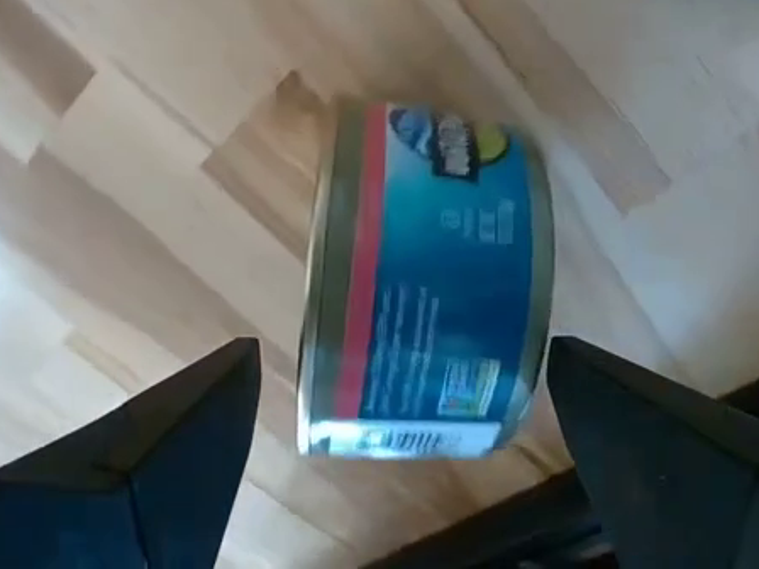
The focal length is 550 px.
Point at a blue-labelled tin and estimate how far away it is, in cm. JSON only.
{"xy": [429, 281], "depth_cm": 9.8}
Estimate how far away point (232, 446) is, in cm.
9.0
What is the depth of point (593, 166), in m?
0.16
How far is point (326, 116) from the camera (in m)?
0.16
